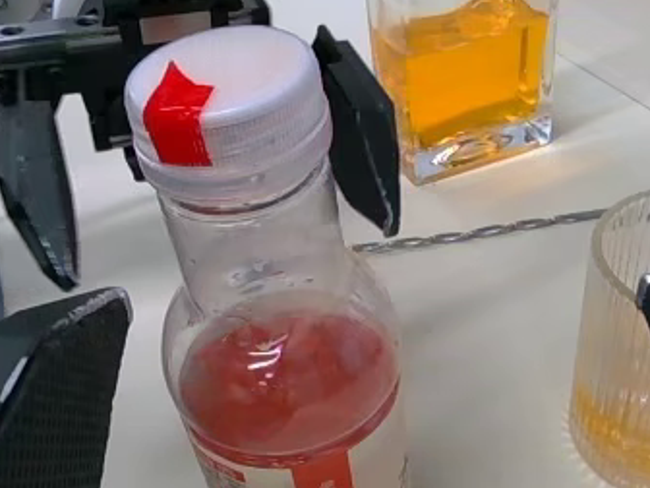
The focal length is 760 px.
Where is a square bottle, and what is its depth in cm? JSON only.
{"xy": [463, 53], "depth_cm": 39.1}
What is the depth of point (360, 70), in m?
0.205
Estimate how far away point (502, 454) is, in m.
0.295
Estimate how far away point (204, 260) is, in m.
0.155
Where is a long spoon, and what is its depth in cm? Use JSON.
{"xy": [500, 233], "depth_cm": 39.1}
